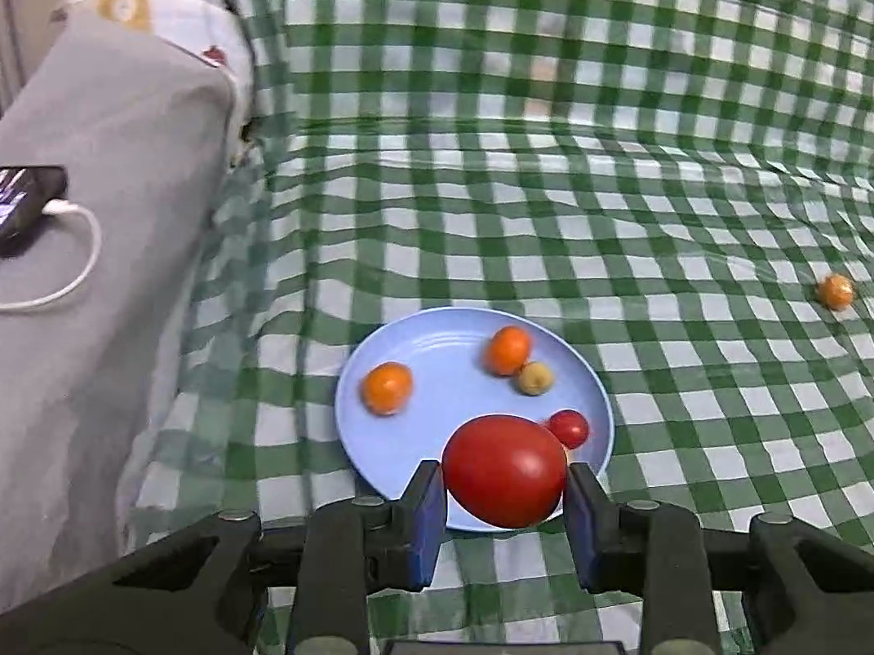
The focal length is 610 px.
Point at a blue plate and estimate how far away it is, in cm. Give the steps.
Position in the image: (441, 342)
Endpoints: (336, 412), (599, 380)
Apparent span = √((599 - 336)² + (412 - 380)²) = 265 px
True span ≈ 19.6 cm
Distance from the camera = focal length × true span / apparent span = 610 × 19.6 / 265 = 45.1 cm
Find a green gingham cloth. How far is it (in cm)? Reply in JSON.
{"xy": [604, 81], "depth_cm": 72.8}
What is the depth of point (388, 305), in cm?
50.6
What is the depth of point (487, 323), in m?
0.490
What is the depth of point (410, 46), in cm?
65.5
